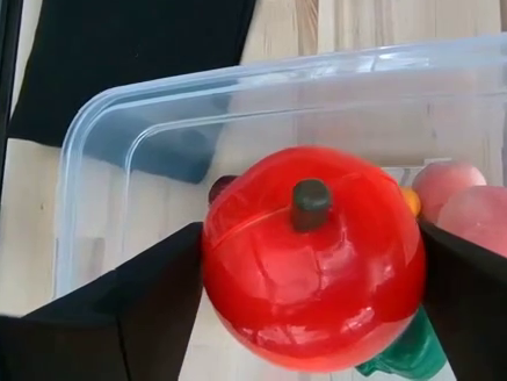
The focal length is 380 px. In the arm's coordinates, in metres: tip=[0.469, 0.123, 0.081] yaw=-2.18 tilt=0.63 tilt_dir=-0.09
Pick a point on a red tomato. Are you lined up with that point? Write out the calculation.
Red tomato: pixel (309, 270)
Going straight down, the gripper lands at: (310, 237)
Offset right in the image ≈ 0.007 m
Offset up in the image ≈ -0.007 m
Image right, in the arm's axes = (cos(yaw), sin(yaw)) = (cos(-2.18), sin(-2.18)) = (-0.572, -0.820)
Image up, in the arm's axes = (-sin(yaw), cos(yaw)) = (0.820, -0.572)
Move = offset right × image right + offset up × image up = 0.007 × (-0.572, -0.820) + (-0.007) × (0.820, -0.572) = (-0.010, -0.002) m
Target = tip + move = (0.469, 0.123) + (-0.010, -0.002) = (0.459, 0.121) m
Distance to move = √((-0.010)² + (-0.002)²) = 0.010 m
Lined up (within 0.02 m)? 0.010 < 0.02, so yes
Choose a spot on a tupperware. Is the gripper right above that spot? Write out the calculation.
Tupperware: pixel (130, 137)
Going straight down, the gripper lands at: (310, 237)
Offset right in the image ≈ -0.078 m
Offset up in the image ≈ 0.041 m
Image right, in the arm's axes = (cos(yaw), sin(yaw)) = (cos(-2.18), sin(-2.18)) = (-0.572, -0.820)
Image up, in the arm's axes = (-sin(yaw), cos(yaw)) = (0.820, -0.572)
Move = offset right × image right + offset up × image up = -0.078 × (-0.572, -0.820) + 0.041 × (0.820, -0.572) = (0.078, 0.041) m
Target = tip + move = (0.469, 0.123) + (0.078, 0.041) = (0.547, 0.164) m
Distance to move = √(0.078² + 0.041²) = 0.088 m
Lined up (within 0.02 m)? 0.088 ≥ 0.02, so no
